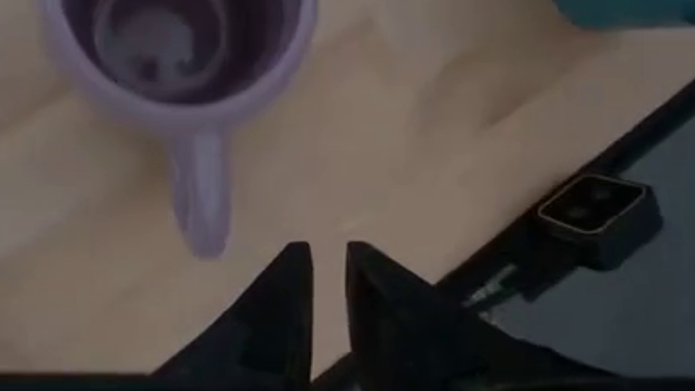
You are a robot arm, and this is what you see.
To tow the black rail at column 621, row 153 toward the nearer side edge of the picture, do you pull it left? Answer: no
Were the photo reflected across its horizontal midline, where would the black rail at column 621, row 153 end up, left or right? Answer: right
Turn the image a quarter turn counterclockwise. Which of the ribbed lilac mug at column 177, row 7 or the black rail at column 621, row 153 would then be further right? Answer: the black rail
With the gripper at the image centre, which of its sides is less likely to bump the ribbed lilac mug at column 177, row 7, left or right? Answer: right
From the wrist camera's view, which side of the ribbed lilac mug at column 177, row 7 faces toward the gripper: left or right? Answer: right
